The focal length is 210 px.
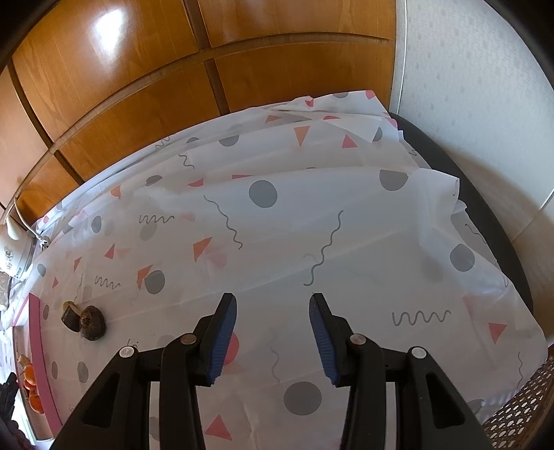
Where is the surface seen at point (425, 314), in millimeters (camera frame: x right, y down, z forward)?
(146, 70, 156)

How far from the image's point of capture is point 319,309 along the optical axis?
0.10m

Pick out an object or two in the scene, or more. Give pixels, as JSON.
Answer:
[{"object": "wicker seat", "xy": [519, 412]}]

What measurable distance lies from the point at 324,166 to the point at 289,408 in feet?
0.91

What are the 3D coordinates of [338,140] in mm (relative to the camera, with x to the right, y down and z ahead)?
(97, -148, 277)

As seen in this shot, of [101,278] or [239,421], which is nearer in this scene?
[239,421]

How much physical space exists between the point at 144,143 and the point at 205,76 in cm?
18.1

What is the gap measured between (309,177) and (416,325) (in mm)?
180

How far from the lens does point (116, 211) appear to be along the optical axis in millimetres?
284

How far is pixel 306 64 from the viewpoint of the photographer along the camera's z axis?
0.29 metres

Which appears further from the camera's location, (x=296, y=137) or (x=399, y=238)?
(x=296, y=137)

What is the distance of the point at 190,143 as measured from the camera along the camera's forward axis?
0.34m

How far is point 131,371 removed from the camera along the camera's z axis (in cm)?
5.3

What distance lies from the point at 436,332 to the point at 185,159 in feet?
1.24

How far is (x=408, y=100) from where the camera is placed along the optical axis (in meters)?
0.32

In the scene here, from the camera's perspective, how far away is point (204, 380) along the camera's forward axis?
61mm

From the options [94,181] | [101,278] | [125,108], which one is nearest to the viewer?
[101,278]

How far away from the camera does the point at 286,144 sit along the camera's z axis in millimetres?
282
